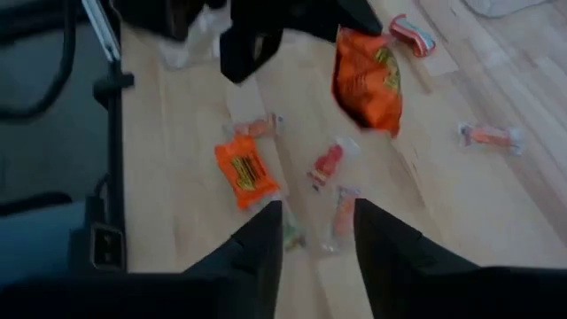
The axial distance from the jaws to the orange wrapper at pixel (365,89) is 6 centimeters.
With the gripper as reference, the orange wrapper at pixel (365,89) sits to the right.
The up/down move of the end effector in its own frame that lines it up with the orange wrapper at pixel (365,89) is 4 centimeters up.
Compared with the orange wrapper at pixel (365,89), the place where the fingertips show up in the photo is lower.
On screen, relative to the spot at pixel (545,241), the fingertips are higher.
